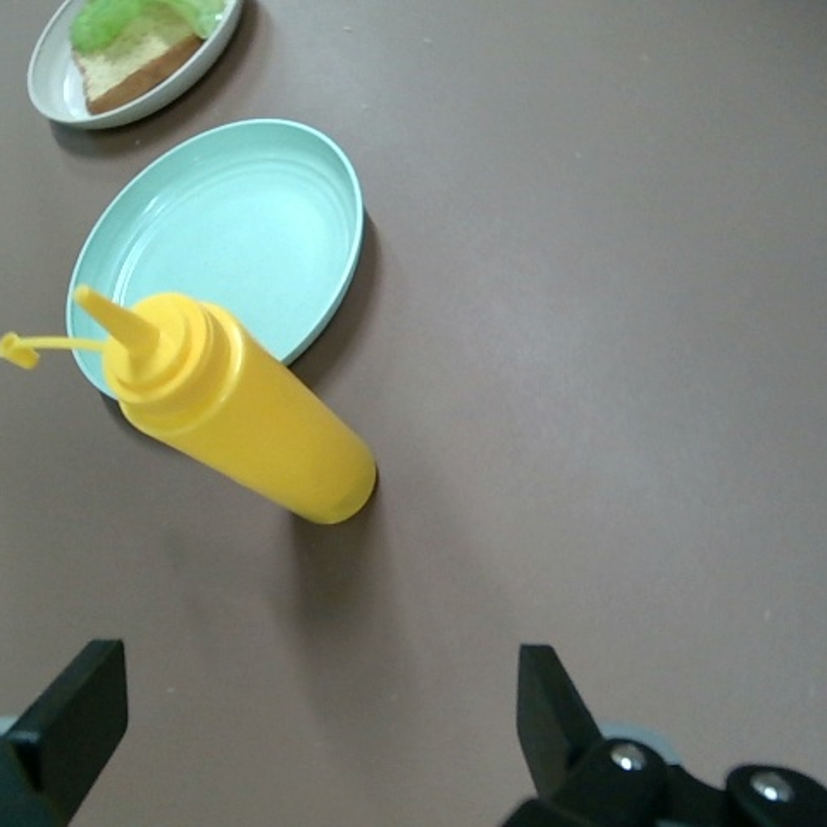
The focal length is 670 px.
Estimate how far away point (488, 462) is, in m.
0.309
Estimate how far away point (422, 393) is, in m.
0.334
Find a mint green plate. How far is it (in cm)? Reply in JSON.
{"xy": [243, 223], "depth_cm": 41.6}
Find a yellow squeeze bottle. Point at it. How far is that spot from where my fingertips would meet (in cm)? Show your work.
Where the fingertips would meet: at (329, 659), depth ~ 16.4 cm
Yellow squeeze bottle: at (193, 383), depth ~ 19.3 cm
Ahead = object depth - fingertip depth = 19.3 - 16.4 = 2.9 cm
Right of the fingertips ~ -4.1 cm
Down from the fingertips ~ -6.9 cm
Straight-line distance = sqrt(ahead**2 + right**2 + down**2) = sqrt(2.9**2 + (-4.1)**2 + (-6.9)**2) = 8.5 cm
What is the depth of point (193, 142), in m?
0.433
